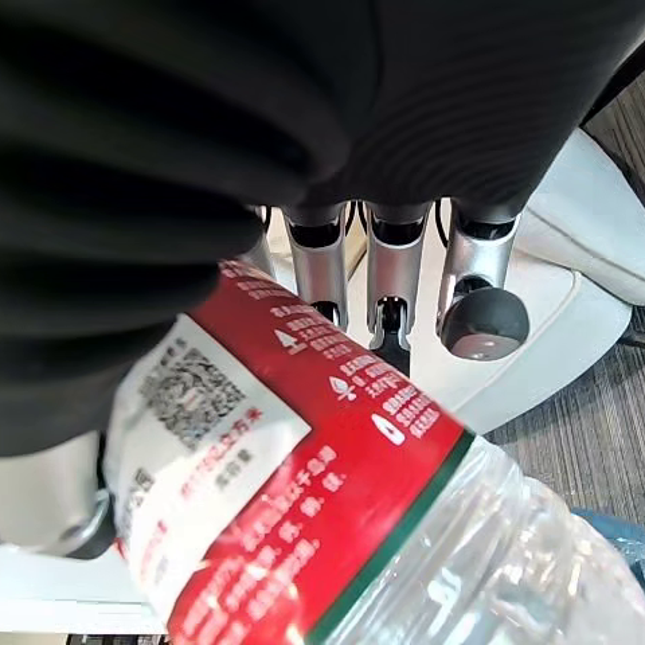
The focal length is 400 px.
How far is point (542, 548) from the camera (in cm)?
7.0
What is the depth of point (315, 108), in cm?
5.2
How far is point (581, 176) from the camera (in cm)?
51.7
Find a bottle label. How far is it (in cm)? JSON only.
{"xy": [277, 462], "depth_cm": 7.2}
